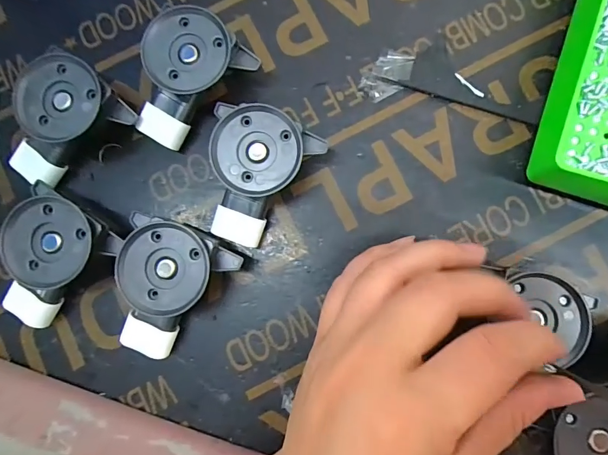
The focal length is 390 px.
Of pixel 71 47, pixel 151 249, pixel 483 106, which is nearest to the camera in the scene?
pixel 151 249

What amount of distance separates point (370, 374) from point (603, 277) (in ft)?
0.48

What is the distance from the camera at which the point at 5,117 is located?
0.629 feet

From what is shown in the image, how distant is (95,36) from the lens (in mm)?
226

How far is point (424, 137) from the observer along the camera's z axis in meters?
0.20

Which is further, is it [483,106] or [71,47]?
[71,47]

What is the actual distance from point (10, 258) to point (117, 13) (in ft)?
0.47

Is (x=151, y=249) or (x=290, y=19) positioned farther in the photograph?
(x=290, y=19)

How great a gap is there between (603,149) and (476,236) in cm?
7.3

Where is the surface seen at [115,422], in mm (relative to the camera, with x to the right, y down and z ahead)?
(-90, 94, 193)

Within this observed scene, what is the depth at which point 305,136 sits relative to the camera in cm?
19.1

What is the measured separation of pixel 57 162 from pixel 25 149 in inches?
0.60

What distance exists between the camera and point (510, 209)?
0.20 metres

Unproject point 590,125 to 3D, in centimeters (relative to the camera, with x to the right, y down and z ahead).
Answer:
(14.2, -5.1, 18.7)

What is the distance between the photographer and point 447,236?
0.657ft

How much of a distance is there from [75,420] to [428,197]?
0.21 metres

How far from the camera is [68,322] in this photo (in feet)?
0.69

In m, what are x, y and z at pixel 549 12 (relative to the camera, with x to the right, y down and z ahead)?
(0.133, -0.116, 0.205)

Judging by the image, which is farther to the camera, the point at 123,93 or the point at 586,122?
the point at 123,93

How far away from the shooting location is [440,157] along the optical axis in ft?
0.67

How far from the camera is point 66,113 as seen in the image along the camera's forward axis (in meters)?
0.20

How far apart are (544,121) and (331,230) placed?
4.74 inches

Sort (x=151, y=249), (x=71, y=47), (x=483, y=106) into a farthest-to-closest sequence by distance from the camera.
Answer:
1. (x=71, y=47)
2. (x=483, y=106)
3. (x=151, y=249)
